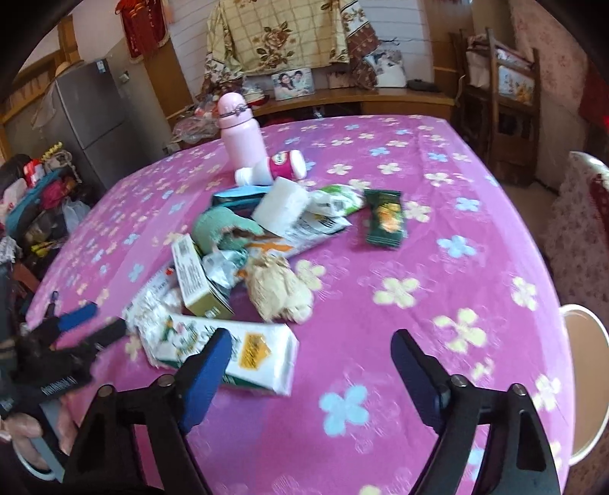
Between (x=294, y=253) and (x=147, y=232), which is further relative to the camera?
(x=147, y=232)

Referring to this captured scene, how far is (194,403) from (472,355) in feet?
0.638

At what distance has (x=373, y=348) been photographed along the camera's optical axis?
175mm

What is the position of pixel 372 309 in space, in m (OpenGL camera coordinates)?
(0.057, -0.034, -0.197)

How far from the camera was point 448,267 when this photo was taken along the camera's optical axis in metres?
0.205

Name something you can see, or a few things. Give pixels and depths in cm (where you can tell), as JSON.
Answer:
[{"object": "milk carton", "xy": [263, 350], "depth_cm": 15.3}, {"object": "round white stool", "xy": [586, 343]}, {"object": "brown paper ball", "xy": [280, 291], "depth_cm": 18.0}, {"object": "toppled yoghurt bottle", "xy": [282, 168], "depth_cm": 32.8}, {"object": "green snack packet", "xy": [385, 219], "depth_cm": 23.0}]

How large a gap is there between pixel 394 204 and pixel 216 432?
0.284 metres

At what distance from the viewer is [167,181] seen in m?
0.554

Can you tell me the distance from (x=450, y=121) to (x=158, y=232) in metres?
1.489

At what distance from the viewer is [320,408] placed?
15.3 centimetres

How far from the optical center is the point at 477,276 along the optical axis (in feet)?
0.624

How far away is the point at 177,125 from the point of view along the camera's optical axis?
46.59 inches

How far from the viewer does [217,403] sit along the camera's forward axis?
167 mm

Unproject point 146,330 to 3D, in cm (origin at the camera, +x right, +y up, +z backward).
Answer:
(-16.2, -6.1, -19.2)

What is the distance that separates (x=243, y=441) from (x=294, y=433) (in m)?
0.042

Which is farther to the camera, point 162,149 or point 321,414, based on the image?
point 162,149

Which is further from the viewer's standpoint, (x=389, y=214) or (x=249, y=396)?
(x=389, y=214)

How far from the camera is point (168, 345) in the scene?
0.169m
